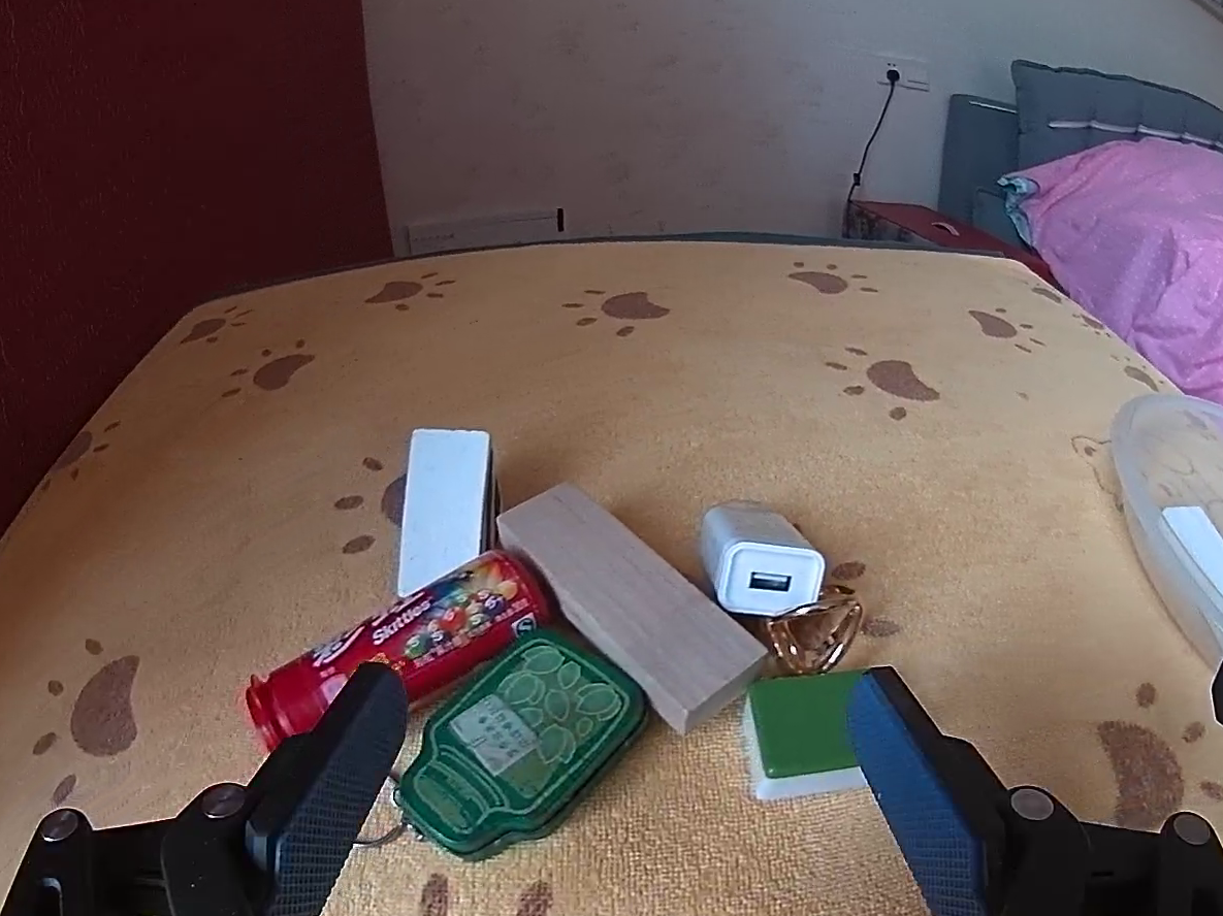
Prompt: How far does the wooden block seen at (642, 614) sit from the red candy tube seen at (470, 614)? [inches] Format: JSON
Response: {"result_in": 1.8}

Prompt: Give your best guess for how wide the wooden block seen at (642, 614) is. [inches] Format: JSON
Response: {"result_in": 1.2}

